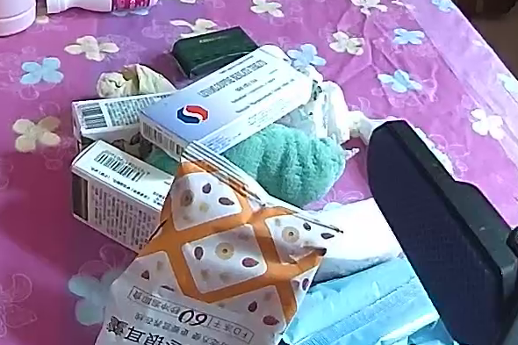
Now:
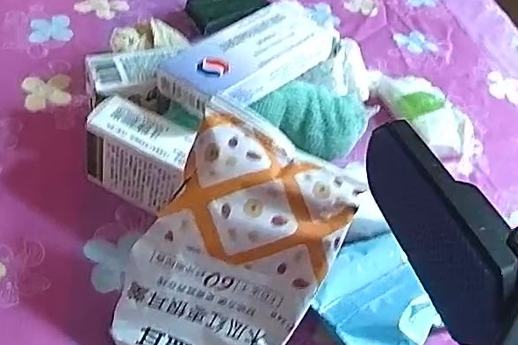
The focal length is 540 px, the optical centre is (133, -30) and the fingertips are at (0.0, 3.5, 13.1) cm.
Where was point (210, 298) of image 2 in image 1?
[184, 332]
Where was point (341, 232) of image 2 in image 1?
[309, 273]
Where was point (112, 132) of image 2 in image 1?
[96, 175]
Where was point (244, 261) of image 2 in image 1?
[217, 300]
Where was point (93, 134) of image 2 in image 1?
[78, 177]
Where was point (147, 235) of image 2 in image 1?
[125, 274]
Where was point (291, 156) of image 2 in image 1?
[263, 201]
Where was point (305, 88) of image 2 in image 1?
[284, 132]
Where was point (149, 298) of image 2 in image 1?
[128, 331]
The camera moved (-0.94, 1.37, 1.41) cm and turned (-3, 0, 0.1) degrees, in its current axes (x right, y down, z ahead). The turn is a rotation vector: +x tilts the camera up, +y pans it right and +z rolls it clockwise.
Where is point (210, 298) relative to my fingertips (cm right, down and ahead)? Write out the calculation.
Match in image 1: (184, 332)
Lens distortion: too large to triangulate
Estimated depth ~ 20.5 cm
Right of the camera ~ 3.4 cm
Down from the camera ~ 14.5 cm
Offset = (right, down, depth) - fingertips = (3.4, 14.5, 20.5) - (0.0, 3.5, 13.1) = (3.4, 11.0, 7.4) cm
Between the fingers? no
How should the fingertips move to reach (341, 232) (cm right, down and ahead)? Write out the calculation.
Match in image 1: (309, 273)
Lens distortion: noticeable, but triangulation still works here
Without the rotation = (309, 273) rotated by (3, 0, -0.1) degrees = (305, 237)
Parallax in x = 305 - 341 = -36 px
Pixels from centre = 305 - 133 = 172 px
Depth = (focal length * move right - pixels from centre * move ahead) / parallax = (540 * (-0.94) - 172 * 1.41) / (-36) = (-507.6 - 242.52) / (-36) = -750.12 / (-36) = 20.8 cm
Right of the camera ~ 9.3 cm
Down from the camera ~ 11.7 cm
Offset = (right, down, depth) - fingertips = (9.3, 11.7, 20.8) - (0.0, 3.5, 13.1) = (9.3, 8.2, 7.7) cm
Between the fingers? no
